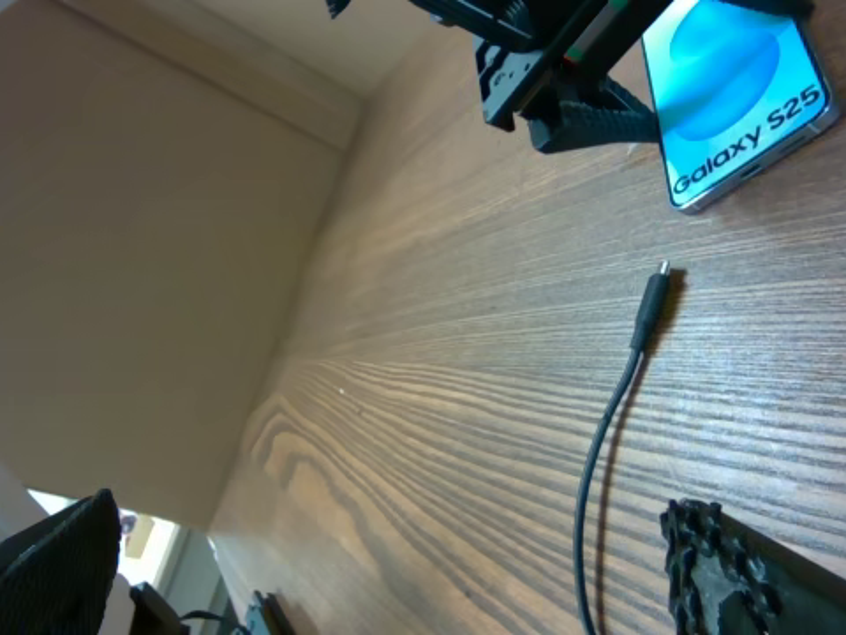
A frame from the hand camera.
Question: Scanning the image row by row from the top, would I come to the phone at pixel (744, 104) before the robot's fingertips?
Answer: Yes.

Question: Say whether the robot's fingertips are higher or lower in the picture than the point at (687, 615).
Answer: In the picture, the robot's fingertips appear higher than the point at (687, 615).

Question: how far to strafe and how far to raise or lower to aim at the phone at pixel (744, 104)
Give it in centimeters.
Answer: Shift 14.4cm to the right and 5.3cm up.

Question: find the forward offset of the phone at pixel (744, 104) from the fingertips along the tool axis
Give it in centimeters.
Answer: Looks like 18.0cm.

